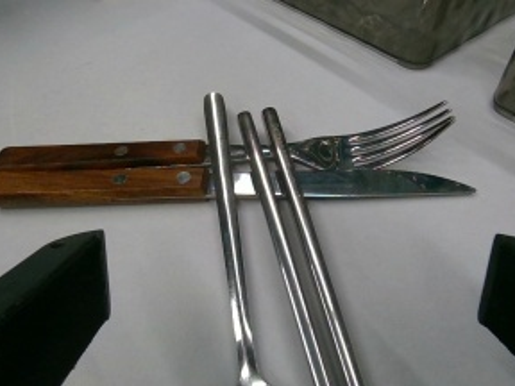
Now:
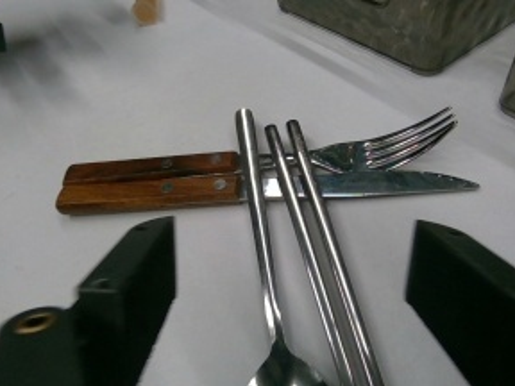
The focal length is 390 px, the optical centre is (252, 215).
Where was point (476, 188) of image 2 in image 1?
[472, 192]
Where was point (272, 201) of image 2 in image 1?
[244, 199]
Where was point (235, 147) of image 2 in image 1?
[202, 135]
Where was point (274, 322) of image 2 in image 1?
[244, 345]
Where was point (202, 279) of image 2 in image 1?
[159, 290]
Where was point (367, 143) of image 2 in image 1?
[353, 138]
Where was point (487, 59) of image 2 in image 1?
[477, 56]
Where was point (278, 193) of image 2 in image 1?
[251, 191]
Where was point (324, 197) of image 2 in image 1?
[305, 197]
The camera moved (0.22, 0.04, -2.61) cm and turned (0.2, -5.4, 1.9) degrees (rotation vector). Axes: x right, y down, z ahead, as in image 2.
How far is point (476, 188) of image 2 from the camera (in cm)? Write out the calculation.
Match in image 1: (472, 192)
Lens distortion: small
Without the rotation = (472, 192) rotated by (-0.2, 5.4, -1.9) degrees = (522, 184)
Disparity in x = 522 - 476 = 46 px
Pixels from centre = 522 - 252 = 270 px
Depth = (focal length × move right - pixels from centre × move ahead) / disparity = (390 × 0.22 - 270 × (-2.61)) / 46 = (85.8 - (-704.7)) / 46 = 790.5 / 46 = 17.2 cm
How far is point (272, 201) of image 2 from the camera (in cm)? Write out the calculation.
Match in image 1: (244, 199)
Lens distortion: small
Without the rotation = (244, 199) rotated by (-0.2, 5.4, -1.9) degrees = (280, 200)
Disparity in x = 280 - 272 = 8 px, too small to triangulate
Depth ≈ 18.8 cm
